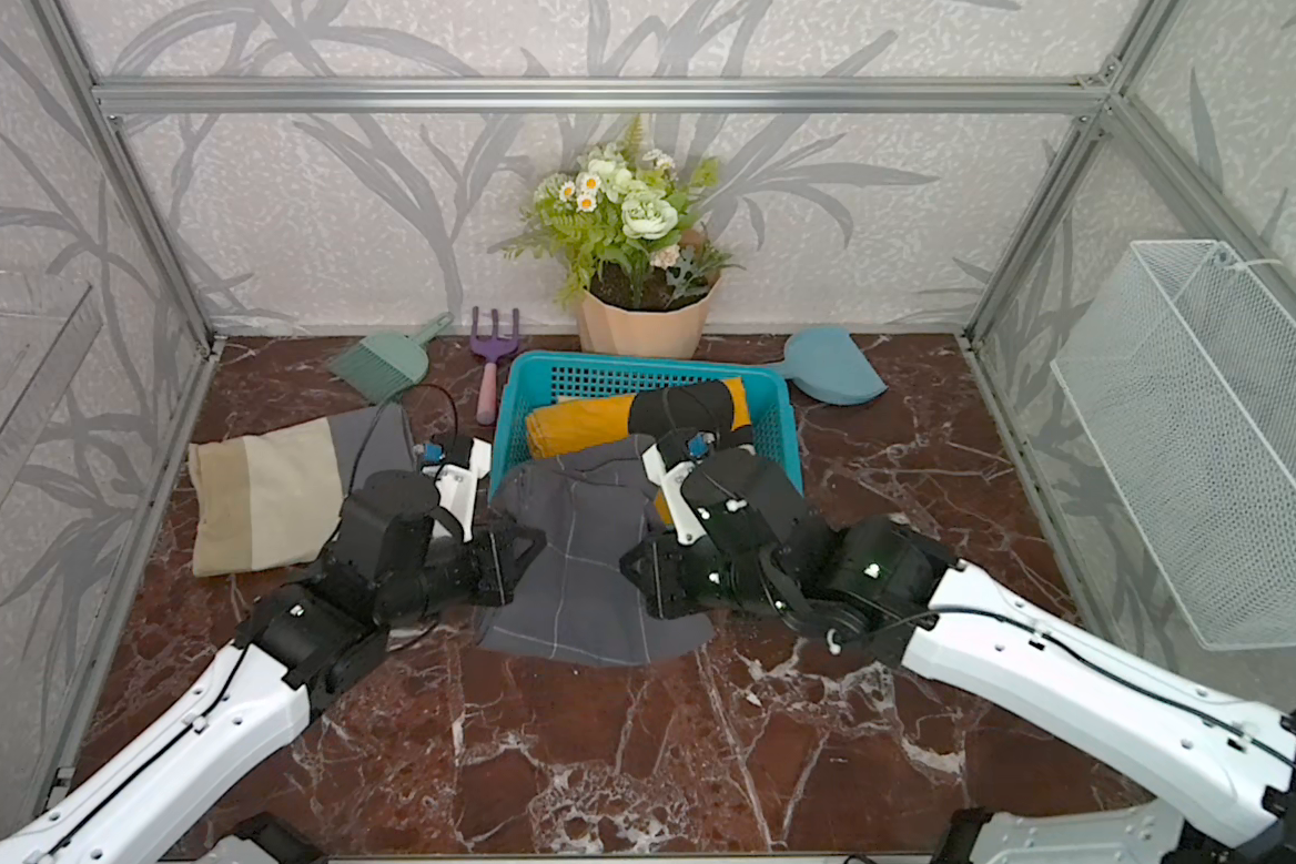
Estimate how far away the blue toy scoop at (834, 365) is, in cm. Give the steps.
Real size ≈ 15.4 cm
Edges: (786, 338), (881, 392)
Apparent size = sqrt((881 - 786)^2 + (392 - 338)^2) = 109 px
Focal length ≈ 820 px
Distance from the camera = focal length * real size / apparent size = 820 * 15.4 / 109 = 115.9 cm
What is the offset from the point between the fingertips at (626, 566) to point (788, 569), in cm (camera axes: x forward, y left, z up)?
-20.2, -9.0, 3.9
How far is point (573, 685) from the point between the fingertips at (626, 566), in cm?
22.7
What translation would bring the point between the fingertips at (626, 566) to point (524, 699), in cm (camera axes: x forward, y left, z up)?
13.9, 9.8, -17.2
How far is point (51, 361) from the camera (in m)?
0.713
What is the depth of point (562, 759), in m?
0.841
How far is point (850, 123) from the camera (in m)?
1.028
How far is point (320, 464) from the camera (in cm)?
105.9
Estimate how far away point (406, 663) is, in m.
0.909
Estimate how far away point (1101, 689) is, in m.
0.444
